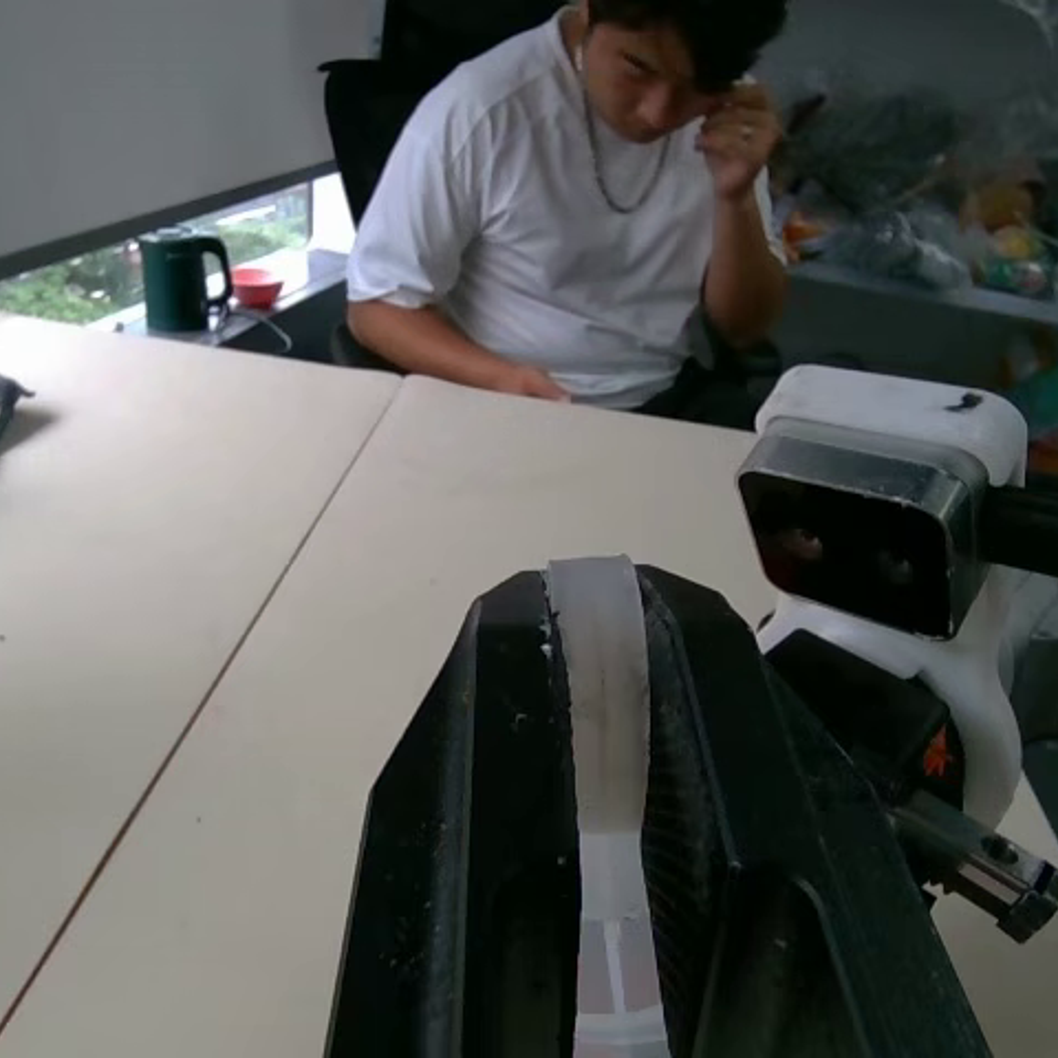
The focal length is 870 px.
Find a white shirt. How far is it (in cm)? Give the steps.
Location: (567, 221)
Opposite edges: (402, 134), (704, 268)
Span in pixels = sqrt((704 - 402)^2 + (268 - 134)^2) = 330 px
Actual span ≈ 38.9 cm
Distance from the camera = focal length * actual span / span in pixels = 870 * 38.9 / 330 = 102.6 cm
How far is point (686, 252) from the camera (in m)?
1.030
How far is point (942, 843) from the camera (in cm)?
15.6
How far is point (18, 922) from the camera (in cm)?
28.8
